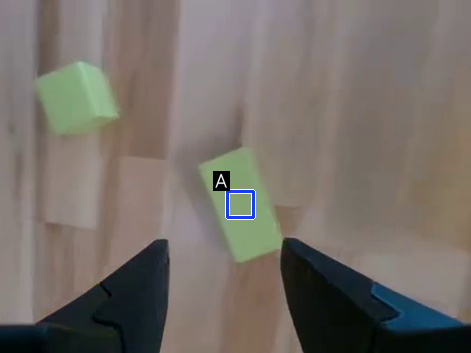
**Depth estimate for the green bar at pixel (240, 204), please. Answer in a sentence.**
The green bar at pixel (240, 204) sits about 19.5 cm away.

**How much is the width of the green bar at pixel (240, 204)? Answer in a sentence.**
My estimate is 3.1 cm.

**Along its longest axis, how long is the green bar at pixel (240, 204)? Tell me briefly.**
6.1 cm end to end.

